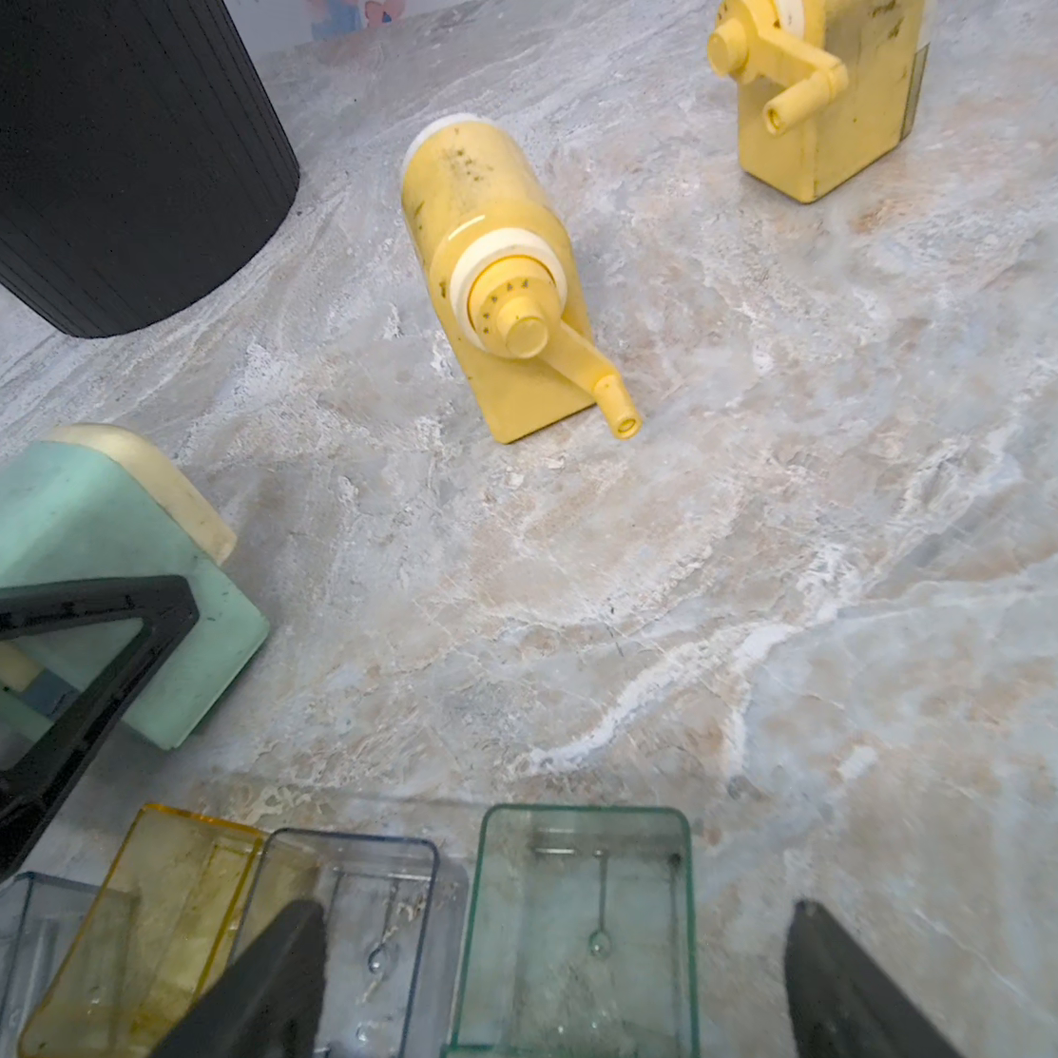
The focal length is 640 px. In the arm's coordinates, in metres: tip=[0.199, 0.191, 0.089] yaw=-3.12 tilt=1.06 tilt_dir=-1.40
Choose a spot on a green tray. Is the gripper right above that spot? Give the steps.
Green tray: at (582, 947)
Going straight down, the gripper lands at: (650, 967)
Gap right in the image ≈ -0.017 m
Gap up in the image ≈ 0.004 m
Image right, in the arm's axes = (cos(yaw), sin(yaw)) = (cos(-3.12), sin(-3.12)) = (-1.000, -0.022)
Image up, in the arm's axes = (-sin(yaw), cos(yaw)) = (0.022, -1.000)
Move = gap right × image right + gap up × image up = -0.017 × (-1.000, -0.022) + 0.004 × (0.022, -1.000) = (0.017, -0.004) m
New position = tip + move = (0.199, 0.191) + (0.017, -0.004) = (0.216, 0.187) m
Distance to move = √(0.017² + (-0.004)²) = 0.017 m
Lined up (within 0.02 m)? 0.017 < 0.02, so yes
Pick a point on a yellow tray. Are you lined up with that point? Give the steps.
Yellow tray: at (141, 938)
Going straight down, the gripper lands at: (650, 967)
Gap right in the image ≈ -0.152 m
Gap up in the image ≈ 0.008 m
Image right, in the arm's axes = (cos(yaw), sin(yaw)) = (cos(-3.12), sin(-3.12)) = (-1.000, -0.022)
Image up, in the arm's axes = (-sin(yaw), cos(yaw)) = (0.022, -1.000)
Move = gap right × image right + gap up × image up = -0.152 × (-1.000, -0.022) + 0.008 × (0.022, -1.000) = (0.152, -0.005) m
New position = tip + move = (0.199, 0.191) + (0.152, -0.005) = (0.351, 0.186) m
Distance to move = √(0.152² + (-0.005)²) = 0.152 m
Lined up (within 0.02 m)? 0.152 ≥ 0.02, so no
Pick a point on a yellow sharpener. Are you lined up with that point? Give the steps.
Yellow sharpener: at (511, 287)
Going straight down, the gripper lands at: (650, 967)
Gap right in the image ≈ -0.018 m
Gap up in the image ≈ 0.155 m
Image right, in the arm's axes = (cos(yaw), sin(yaw)) = (cos(-3.12), sin(-3.12)) = (-1.000, -0.022)
Image up, in the arm's axes = (-sin(yaw), cos(yaw)) = (0.022, -1.000)
Move = gap right × image right + gap up × image up = -0.018 × (-1.000, -0.022) + 0.155 × (0.022, -1.000) = (0.021, -0.155) m
New position = tip + move = (0.199, 0.191) + (0.021, -0.155) = (0.220, 0.036) m
Distance to move = √(0.021² + (-0.155)²) = 0.156 m
Lined up (within 0.02 m)? 0.156 ≥ 0.02, so no
